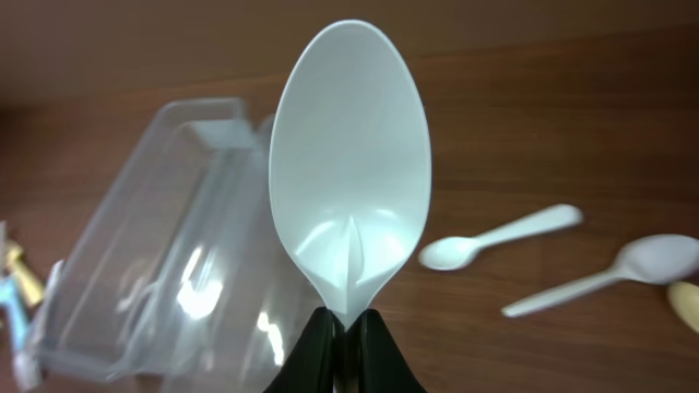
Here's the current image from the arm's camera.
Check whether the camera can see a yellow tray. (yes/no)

no

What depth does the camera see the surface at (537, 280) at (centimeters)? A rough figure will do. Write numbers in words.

thirty-three centimetres

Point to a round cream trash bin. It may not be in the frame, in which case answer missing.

missing

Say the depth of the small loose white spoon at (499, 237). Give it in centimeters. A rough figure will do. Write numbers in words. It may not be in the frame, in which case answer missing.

thirty-six centimetres

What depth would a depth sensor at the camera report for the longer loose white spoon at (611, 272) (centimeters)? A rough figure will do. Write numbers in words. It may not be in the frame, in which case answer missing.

thirty-one centimetres

